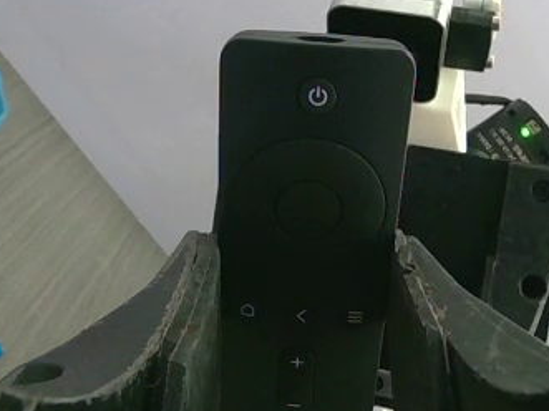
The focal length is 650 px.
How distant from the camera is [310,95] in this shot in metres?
0.127

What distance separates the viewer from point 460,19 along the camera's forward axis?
21.6 centimetres

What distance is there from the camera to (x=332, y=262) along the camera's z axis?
138 millimetres

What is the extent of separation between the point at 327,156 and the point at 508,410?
82 millimetres

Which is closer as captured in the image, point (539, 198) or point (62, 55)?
point (539, 198)

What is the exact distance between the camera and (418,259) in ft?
0.388

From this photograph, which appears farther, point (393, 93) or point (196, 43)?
point (196, 43)

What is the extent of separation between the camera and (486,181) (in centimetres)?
21.9

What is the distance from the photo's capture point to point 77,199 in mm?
683

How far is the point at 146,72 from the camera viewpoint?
2.484 ft

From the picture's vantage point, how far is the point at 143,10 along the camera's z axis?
73.6 cm

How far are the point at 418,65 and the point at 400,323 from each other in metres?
0.135

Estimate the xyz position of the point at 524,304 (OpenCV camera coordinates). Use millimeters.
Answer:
(78, 31, 200)

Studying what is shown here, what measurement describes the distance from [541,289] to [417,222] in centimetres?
4.6

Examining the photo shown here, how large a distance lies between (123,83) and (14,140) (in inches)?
6.33

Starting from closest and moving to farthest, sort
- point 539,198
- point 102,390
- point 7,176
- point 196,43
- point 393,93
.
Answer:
point 102,390 → point 393,93 → point 539,198 → point 7,176 → point 196,43

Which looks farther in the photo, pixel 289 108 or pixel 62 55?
pixel 62 55

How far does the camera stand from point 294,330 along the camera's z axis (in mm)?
143

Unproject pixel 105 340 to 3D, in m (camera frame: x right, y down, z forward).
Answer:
(-0.021, 0.017, 0.086)

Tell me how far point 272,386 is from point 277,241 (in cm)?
3.5

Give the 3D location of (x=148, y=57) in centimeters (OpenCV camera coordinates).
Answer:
(-14.4, -17.1, 75.2)

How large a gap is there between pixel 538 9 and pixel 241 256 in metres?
0.706

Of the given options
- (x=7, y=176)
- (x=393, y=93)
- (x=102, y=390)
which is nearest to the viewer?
(x=102, y=390)
